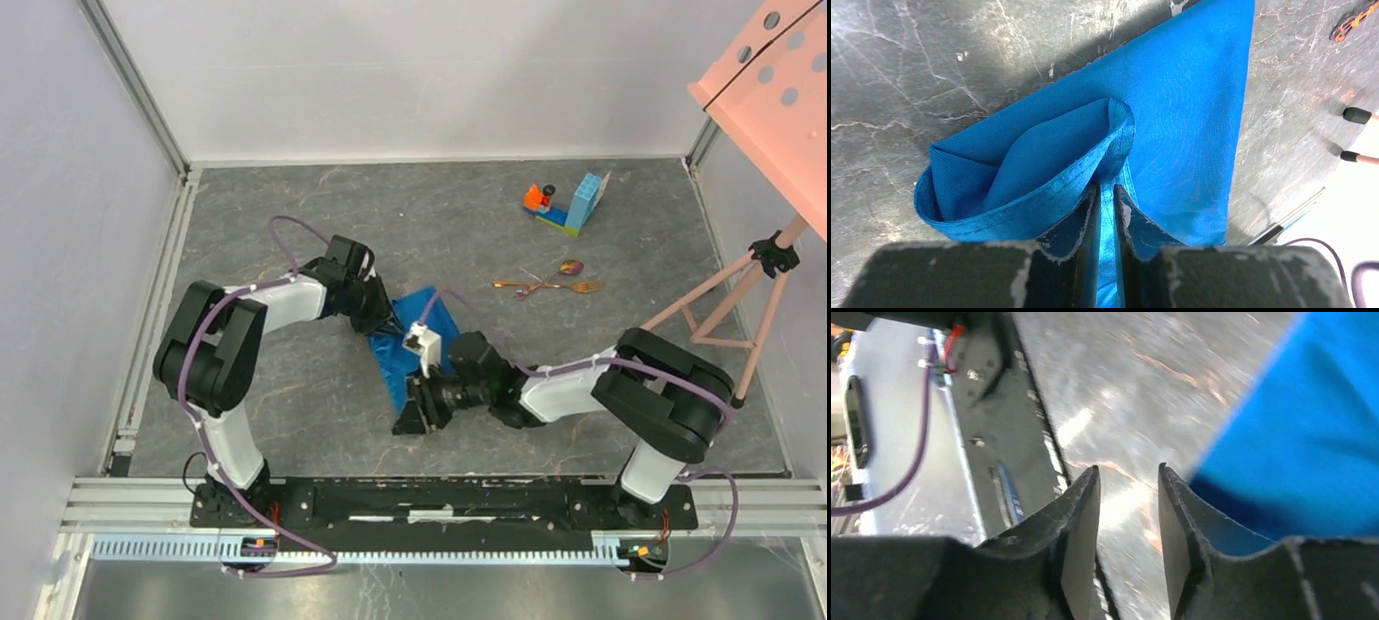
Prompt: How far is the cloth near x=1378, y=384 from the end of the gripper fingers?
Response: 9.3 cm.

